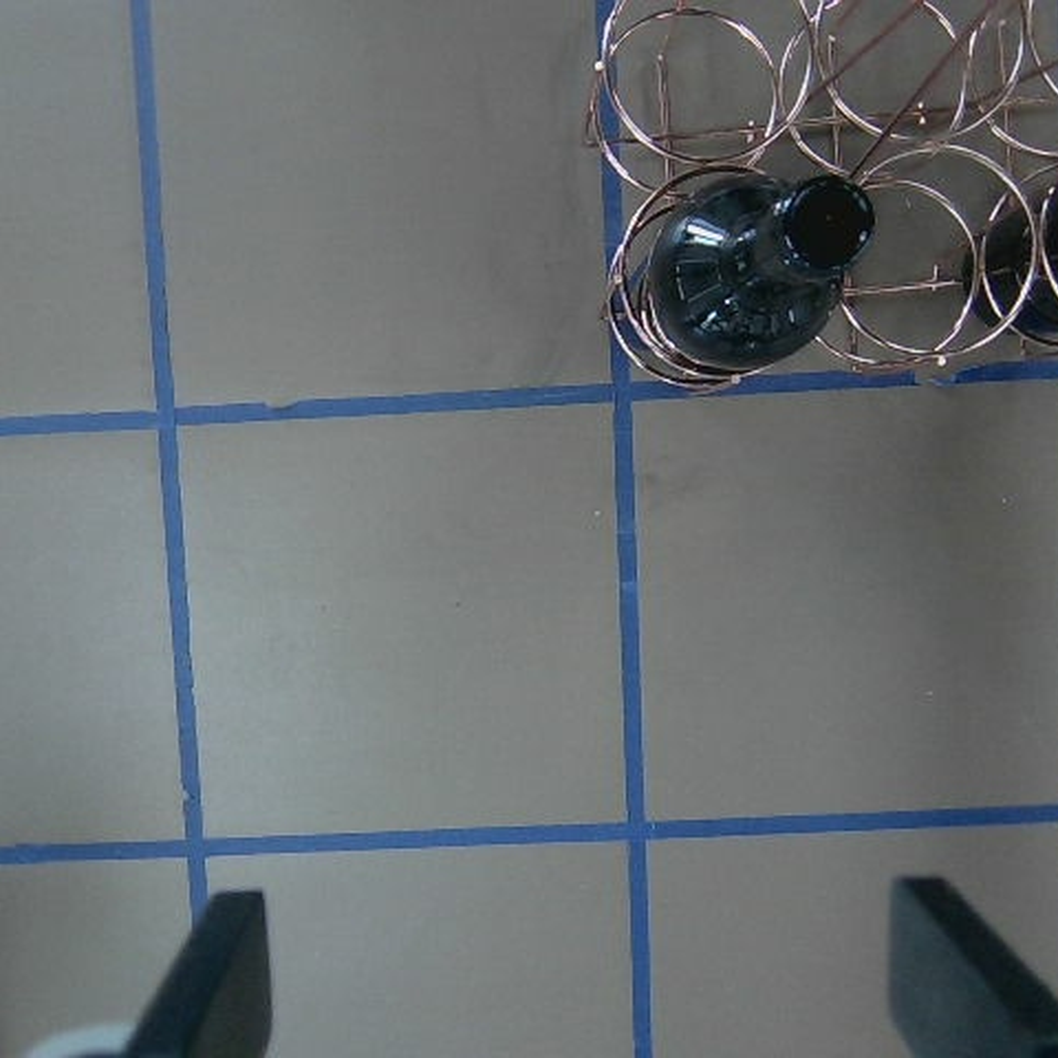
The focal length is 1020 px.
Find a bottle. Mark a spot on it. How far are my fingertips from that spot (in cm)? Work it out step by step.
Where the fingertips would meet: at (573, 905), depth ≈ 16.0 cm
Bottle: at (748, 258), depth ≈ 33.6 cm
Ahead = object depth - fingertip depth = 33.6 - 16.0 = 17.6 cm
Right of the fingertips ≈ 7.0 cm
Down from the fingertips ≈ -14.7 cm
Total distance = √(ahead² + right² + down²) = √(17.6² + 7.0² + (-14.7)²) = 24.0 cm
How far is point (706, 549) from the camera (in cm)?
54.7
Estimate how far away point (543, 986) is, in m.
0.569
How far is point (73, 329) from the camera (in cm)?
54.6
